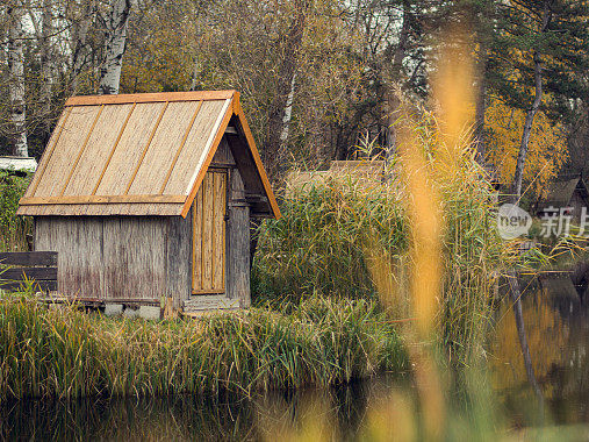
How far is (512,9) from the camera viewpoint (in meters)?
36.7

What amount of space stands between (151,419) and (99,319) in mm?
3317

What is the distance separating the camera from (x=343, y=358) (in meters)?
11.4

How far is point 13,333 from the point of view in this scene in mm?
9861

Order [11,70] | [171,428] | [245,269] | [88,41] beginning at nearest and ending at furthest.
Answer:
[171,428] < [245,269] < [11,70] < [88,41]

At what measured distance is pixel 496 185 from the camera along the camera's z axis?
34.4m

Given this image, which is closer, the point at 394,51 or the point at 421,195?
the point at 421,195

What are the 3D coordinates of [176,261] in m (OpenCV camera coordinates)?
(-1.73, 0.59, 13.11)

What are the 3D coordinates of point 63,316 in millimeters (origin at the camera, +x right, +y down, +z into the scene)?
(-2626, 1089, 10168)

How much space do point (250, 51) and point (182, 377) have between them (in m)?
11.8

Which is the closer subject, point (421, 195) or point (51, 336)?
point (51, 336)

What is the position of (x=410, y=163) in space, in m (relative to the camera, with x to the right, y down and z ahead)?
(1.77, -0.88, 13.67)

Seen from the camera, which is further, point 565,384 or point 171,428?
point 565,384

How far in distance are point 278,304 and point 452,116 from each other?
448cm

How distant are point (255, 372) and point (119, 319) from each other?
3036 millimetres

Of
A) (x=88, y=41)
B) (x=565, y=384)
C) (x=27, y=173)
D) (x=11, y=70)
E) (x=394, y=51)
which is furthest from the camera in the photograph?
(x=394, y=51)

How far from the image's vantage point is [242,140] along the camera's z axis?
14.1 metres

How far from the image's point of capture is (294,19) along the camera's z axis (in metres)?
17.1

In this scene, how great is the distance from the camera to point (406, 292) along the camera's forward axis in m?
12.8

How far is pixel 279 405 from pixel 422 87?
1056 inches

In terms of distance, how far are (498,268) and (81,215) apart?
619cm

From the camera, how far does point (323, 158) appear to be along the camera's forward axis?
2621cm

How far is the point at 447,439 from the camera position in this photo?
9367mm
